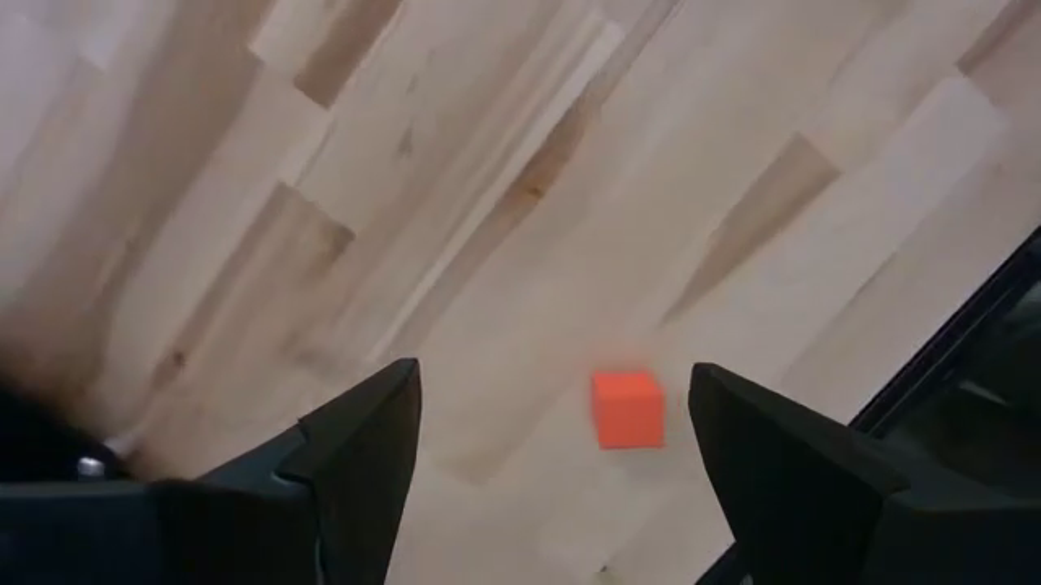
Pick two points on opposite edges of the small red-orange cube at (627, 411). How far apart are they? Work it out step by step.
Actual size ≈ 4.1 cm
Opposite edges: (627, 369), (627, 447)
Apparent size = 447 - 369 = 78 px
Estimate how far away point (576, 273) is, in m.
0.264
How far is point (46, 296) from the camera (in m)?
0.252
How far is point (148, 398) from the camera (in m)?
0.267
